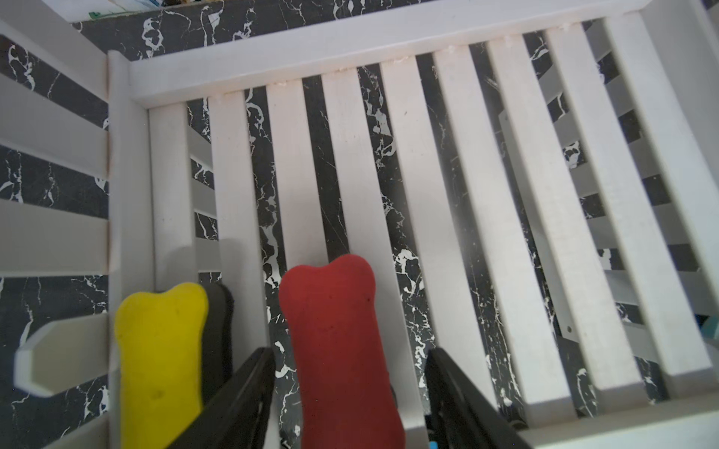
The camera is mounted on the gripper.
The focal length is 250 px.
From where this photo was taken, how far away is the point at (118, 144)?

4.5 inches.

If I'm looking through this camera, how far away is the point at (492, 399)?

4.1 inches.

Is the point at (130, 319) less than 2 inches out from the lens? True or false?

False.

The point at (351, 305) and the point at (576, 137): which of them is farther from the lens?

The point at (576, 137).

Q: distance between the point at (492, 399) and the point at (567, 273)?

2.4 inches.

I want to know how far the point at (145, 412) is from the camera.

3.6 inches.

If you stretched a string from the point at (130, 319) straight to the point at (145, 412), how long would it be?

1.3 inches.

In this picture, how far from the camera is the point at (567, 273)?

4.4 inches.

